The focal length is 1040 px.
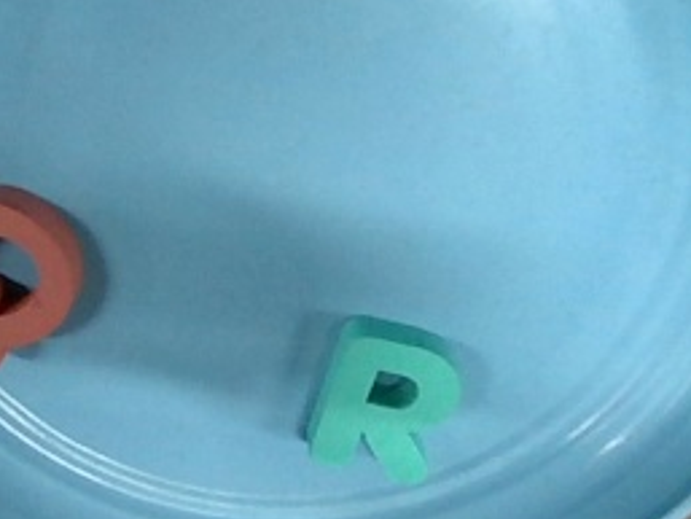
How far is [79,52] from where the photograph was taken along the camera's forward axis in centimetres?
18.5

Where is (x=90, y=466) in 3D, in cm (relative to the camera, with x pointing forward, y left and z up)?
(22.0, 5.5, -4.5)

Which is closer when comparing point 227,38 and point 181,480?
point 227,38

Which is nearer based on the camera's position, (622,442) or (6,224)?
(6,224)

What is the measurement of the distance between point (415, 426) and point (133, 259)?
0.066 metres

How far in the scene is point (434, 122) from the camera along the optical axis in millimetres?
194

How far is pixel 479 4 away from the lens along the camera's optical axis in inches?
7.29

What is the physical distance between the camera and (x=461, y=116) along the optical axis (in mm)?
194

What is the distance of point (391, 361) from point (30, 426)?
0.254ft

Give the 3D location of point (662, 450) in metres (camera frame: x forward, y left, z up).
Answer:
(0.210, -0.059, -0.036)

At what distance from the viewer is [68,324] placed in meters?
0.209

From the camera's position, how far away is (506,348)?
0.703ft

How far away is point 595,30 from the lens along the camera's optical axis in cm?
18.8

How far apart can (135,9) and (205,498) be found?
0.106 m

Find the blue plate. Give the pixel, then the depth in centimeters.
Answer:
(600, 9), 18.6 centimeters

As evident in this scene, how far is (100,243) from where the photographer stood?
0.202m

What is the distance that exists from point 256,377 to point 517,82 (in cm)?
7.8
